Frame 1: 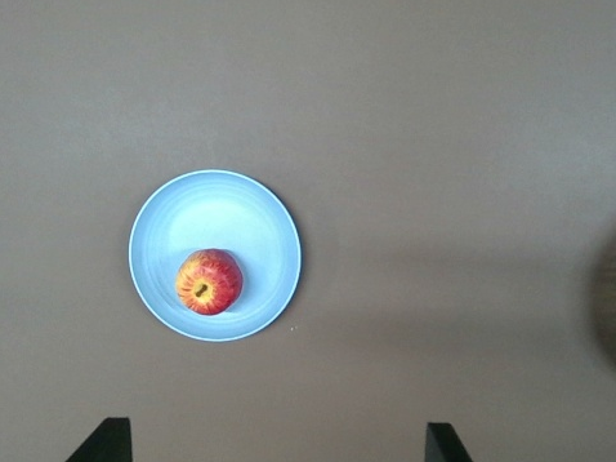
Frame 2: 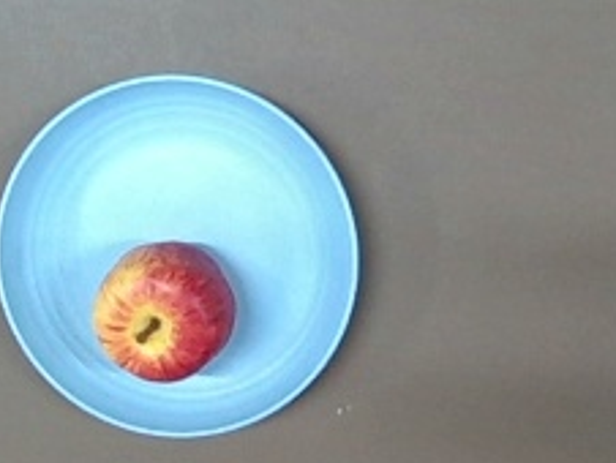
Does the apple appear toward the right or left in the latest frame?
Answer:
left
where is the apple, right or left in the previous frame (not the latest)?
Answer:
left
